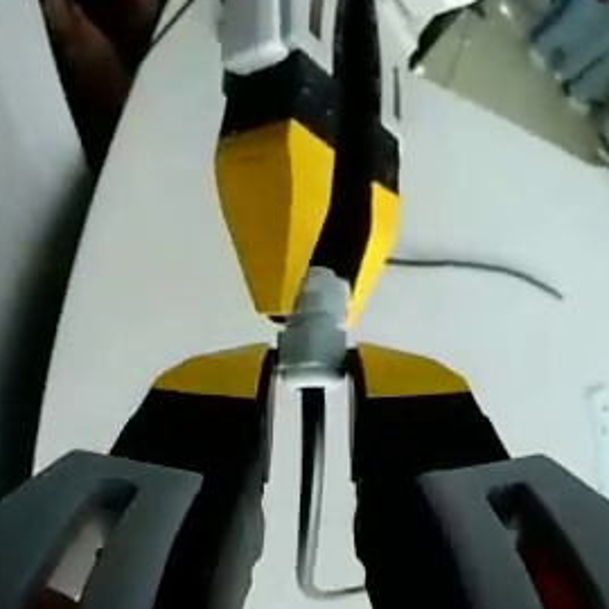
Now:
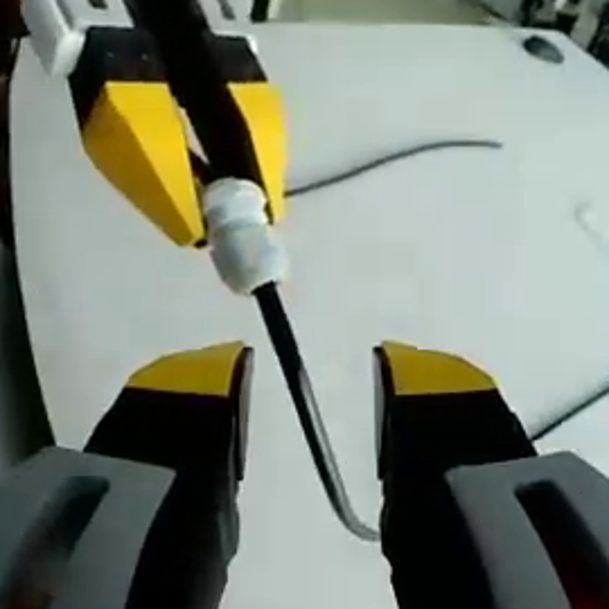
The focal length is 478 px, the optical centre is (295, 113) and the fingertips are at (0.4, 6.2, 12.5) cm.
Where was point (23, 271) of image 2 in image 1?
[95, 204]
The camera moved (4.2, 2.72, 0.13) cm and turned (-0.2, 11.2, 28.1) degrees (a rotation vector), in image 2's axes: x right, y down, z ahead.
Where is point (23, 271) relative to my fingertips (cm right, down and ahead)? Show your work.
Match in image 1: (95, 204)
Lens distortion: too large to triangulate
Depth ≈ 29.2 cm
Right of the camera ≈ -19.6 cm
Down from the camera ≈ 11.4 cm
From the fingertips = (right, down, depth) - fingertips = (-19.6, 11.4, 29.2) - (0.4, 6.2, 12.5) = (-20.0, 5.2, 16.7) cm
Between the fingers? no
